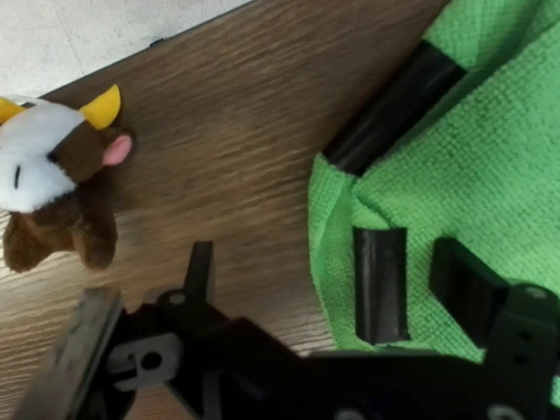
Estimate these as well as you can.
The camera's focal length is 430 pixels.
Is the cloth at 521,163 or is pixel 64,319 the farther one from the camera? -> Pixel 64,319
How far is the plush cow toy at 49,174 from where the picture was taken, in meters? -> 0.143 meters
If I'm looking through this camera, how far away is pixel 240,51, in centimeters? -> 15.2 centimeters
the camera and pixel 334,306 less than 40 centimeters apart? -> Yes
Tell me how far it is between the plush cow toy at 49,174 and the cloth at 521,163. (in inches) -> 6.3 inches
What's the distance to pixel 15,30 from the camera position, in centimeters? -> 81.4 centimeters
